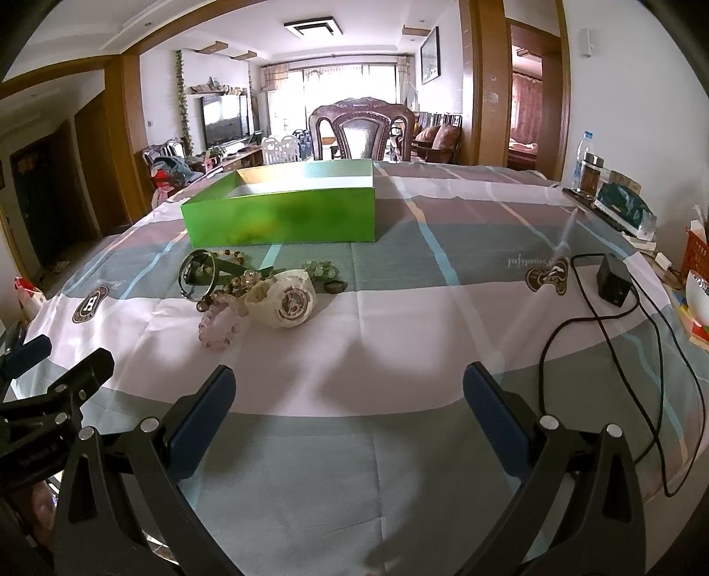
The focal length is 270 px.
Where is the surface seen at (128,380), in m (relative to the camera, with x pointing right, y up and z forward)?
(-0.202, -0.084, 0.175)

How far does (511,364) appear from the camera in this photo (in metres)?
0.185

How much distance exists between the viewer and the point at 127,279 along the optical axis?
0.311m

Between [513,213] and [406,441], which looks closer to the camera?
[406,441]

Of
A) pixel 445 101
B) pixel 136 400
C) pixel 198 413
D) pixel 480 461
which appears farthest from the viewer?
pixel 445 101

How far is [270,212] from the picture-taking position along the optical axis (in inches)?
12.86

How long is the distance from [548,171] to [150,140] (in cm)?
487.5

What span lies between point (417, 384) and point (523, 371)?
0.293 feet

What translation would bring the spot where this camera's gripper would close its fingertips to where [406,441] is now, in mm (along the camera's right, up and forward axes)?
(33, -59, 18)

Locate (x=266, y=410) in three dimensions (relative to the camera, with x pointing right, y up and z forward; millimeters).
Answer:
(-57, -84, 167)

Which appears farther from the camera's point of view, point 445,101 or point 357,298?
point 445,101

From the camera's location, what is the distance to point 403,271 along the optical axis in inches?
11.59

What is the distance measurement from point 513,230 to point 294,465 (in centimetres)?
43.5

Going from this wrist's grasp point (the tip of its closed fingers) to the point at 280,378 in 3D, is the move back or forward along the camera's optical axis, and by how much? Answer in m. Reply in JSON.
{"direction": "forward", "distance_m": 0.060}

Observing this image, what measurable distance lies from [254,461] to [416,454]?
0.100 meters

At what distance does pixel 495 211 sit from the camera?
1.463 ft

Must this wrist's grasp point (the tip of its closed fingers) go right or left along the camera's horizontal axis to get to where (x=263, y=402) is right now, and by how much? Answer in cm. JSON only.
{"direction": "left", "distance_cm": 6.2}

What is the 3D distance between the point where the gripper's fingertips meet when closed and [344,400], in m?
0.060

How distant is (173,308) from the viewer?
10.06 inches

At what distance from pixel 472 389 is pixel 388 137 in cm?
113.8

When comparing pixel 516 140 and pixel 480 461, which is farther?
pixel 516 140

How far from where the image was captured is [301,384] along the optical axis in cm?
18.5

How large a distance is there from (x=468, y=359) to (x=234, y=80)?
19.148 ft

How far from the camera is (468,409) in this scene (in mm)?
161

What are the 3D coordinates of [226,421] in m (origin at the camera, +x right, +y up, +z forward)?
(-0.086, -0.092, 0.158)

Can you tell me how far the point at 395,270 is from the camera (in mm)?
295

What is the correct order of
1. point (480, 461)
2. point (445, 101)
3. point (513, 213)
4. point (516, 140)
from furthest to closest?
1. point (516, 140)
2. point (445, 101)
3. point (513, 213)
4. point (480, 461)
